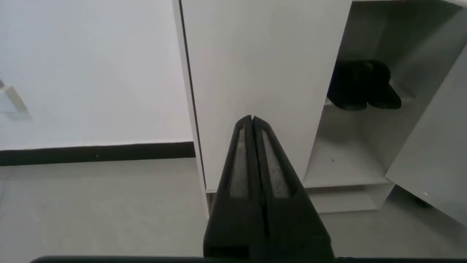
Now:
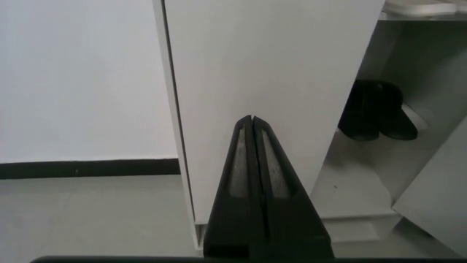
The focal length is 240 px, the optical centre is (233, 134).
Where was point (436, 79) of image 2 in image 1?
[418, 55]
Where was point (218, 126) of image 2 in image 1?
[226, 96]
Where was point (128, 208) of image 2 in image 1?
[145, 187]
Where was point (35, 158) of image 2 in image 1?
[61, 145]
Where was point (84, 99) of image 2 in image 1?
[104, 88]
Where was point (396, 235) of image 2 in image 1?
[391, 203]
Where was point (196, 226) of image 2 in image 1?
[207, 194]
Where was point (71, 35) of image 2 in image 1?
[94, 29]
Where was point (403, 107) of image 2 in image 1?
[390, 82]
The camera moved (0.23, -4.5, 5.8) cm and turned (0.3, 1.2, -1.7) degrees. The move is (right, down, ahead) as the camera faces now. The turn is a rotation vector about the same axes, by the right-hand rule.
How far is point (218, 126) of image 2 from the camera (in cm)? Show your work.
In image 1: (226, 96)
Lens distortion: small
With the camera's turn undone = (226, 96) rotated by (-0.3, -1.2, 1.7) degrees = (222, 97)
Parallax in y = 97 - 126 = -29 px
Pixels from centre = 97 - 134 = -37 px
Depth = (focal length * move down - pixels from centre * move ahead) / parallax = (240 * (-4.5) - (-37) * 5.8) / (-29) = (-1080 - (-214.6)) / (-29) = -865.4 / (-29) = 29.8 cm
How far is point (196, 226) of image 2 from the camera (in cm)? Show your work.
In image 1: (207, 194)
Lens distortion: small
With the camera's turn undone = (207, 194) rotated by (-0.3, -1.2, 1.7) degrees = (200, 195)
Parallax in y = 195 - 226 = -31 px
Pixels from centre = 195 - 134 = 61 px
Depth = (focal length * move down - pixels from centre * move ahead) / parallax = (240 * (-4.5) - 61 * 5.8) / (-31) = (-1080 - 353.8) / (-31) = -1433.8 / (-31) = 46.3 cm
